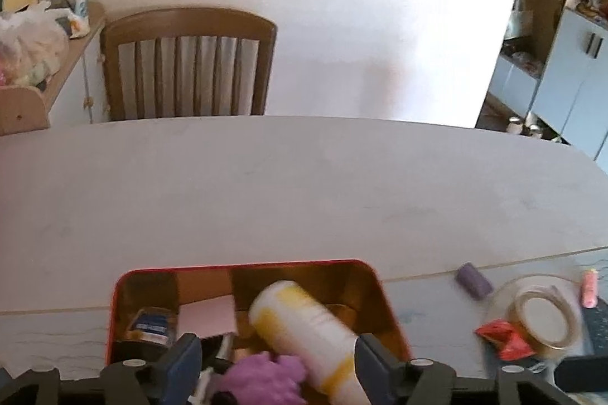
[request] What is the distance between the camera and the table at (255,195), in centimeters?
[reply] 44.1 centimeters
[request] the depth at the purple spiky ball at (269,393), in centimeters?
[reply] 22.8 centimeters
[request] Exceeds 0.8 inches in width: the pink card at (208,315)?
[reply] Yes
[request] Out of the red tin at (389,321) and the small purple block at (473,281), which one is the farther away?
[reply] The small purple block
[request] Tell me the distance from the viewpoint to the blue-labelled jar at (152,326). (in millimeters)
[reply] 281 millimeters
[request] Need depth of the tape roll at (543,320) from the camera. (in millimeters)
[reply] 327 millimeters
